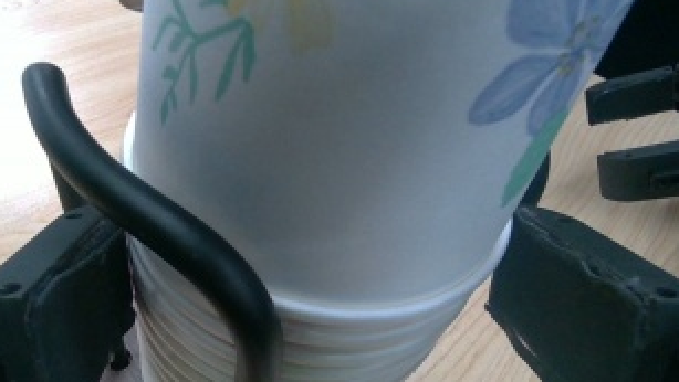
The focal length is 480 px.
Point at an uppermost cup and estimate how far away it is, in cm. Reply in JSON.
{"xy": [359, 93], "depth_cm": 4.5}
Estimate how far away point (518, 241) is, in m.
0.09
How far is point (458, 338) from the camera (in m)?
0.21
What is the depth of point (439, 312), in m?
0.07
